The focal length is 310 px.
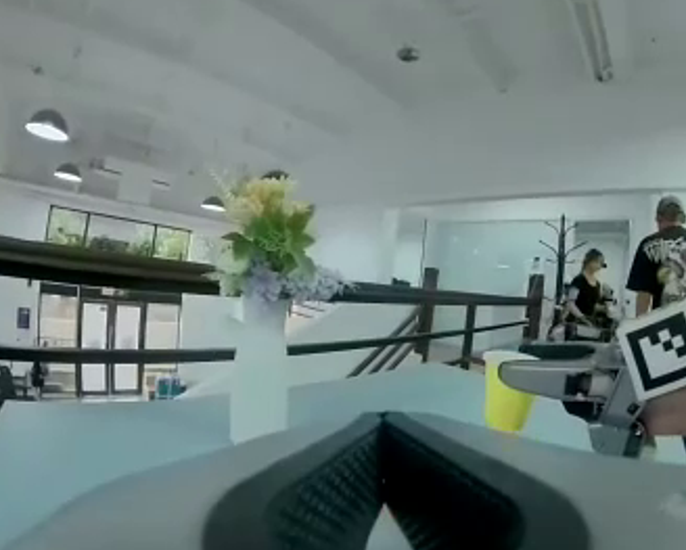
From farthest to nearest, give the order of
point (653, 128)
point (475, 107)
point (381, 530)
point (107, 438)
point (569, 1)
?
point (475, 107)
point (653, 128)
point (569, 1)
point (107, 438)
point (381, 530)

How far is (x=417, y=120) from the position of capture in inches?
161.75

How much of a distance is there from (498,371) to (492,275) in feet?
15.647

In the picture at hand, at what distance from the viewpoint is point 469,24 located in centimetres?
247.4

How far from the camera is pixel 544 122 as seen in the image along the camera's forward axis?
2.896m

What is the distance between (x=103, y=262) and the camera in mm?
608

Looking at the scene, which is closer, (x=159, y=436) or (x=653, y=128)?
(x=159, y=436)

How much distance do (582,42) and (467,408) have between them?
11.116 ft

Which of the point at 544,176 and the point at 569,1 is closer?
the point at 569,1

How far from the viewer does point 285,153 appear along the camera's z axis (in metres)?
5.601

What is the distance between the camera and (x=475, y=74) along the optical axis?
3219mm

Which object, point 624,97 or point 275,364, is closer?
point 275,364

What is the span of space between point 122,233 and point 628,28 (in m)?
7.876

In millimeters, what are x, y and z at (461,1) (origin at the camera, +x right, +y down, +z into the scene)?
(1036, -2549, 2220)

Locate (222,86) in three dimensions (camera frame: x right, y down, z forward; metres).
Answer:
(-1.737, -2.617, 3.944)

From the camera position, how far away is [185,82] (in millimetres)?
3794

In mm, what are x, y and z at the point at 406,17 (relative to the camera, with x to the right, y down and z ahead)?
(589, -2603, 2596)

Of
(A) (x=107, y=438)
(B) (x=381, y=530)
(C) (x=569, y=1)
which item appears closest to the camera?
(B) (x=381, y=530)

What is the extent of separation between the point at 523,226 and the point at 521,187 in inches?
58.18

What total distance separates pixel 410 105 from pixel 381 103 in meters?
0.426

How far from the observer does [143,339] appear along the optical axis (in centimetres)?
640.2

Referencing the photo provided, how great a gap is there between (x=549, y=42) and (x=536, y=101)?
711 mm

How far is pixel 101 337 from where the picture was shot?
19.305ft
